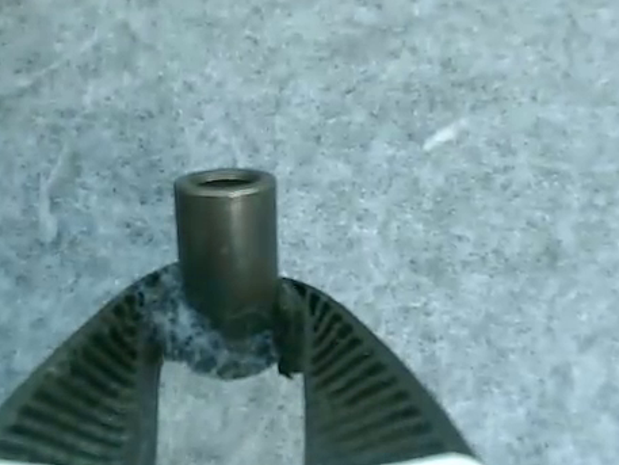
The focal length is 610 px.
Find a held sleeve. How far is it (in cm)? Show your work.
Location: (222, 233)
Opposite edges: (178, 256), (277, 250)
Apparent span = √((277 − 178)² + (256 − 250)²) = 99 px
Physical span ≈ 1.7 cm
Distance from the camera = focal length × physical span / apparent span = 610 × 1.7 / 99 = 10.5 cm
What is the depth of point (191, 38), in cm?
16.5
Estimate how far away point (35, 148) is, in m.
0.160
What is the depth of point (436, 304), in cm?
15.3
